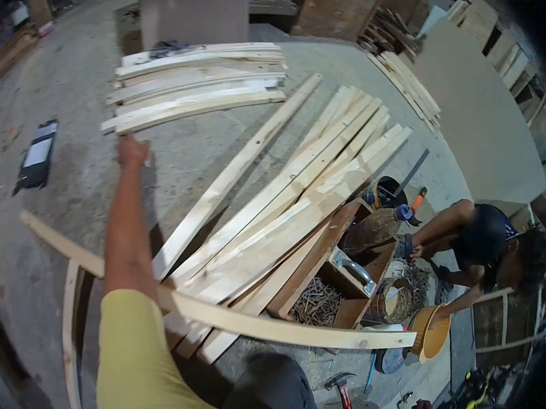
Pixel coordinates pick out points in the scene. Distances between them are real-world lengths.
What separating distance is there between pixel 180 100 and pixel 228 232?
431 mm

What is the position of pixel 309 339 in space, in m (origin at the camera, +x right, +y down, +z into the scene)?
(0.075, 0.254, 0.339)

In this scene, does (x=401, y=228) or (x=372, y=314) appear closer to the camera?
(x=372, y=314)

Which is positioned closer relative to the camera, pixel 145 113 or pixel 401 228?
pixel 145 113

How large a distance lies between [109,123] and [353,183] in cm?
75.1

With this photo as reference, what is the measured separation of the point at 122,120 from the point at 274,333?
2.252 ft

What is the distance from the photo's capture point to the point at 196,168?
0.528 m

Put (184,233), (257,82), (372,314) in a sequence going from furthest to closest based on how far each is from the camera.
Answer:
(257,82), (372,314), (184,233)

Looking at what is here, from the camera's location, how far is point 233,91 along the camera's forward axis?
0.620 meters

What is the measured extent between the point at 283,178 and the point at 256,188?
7.5 centimetres

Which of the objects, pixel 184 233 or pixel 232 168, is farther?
pixel 232 168

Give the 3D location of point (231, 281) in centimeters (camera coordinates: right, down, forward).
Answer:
(-7.7, 14.8, 38.4)

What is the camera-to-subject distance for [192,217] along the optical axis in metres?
0.420

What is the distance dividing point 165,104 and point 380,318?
0.835m

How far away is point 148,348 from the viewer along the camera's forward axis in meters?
0.150

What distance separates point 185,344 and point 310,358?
1.061 feet

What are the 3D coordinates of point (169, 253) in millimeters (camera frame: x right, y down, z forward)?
(-202, 98, 378)

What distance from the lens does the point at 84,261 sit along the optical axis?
303mm

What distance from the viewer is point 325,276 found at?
0.502 meters

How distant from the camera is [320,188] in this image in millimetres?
538

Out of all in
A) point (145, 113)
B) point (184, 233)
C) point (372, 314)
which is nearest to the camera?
point (184, 233)

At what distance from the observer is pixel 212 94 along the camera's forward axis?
58.9 cm

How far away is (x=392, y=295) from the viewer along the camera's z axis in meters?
0.486
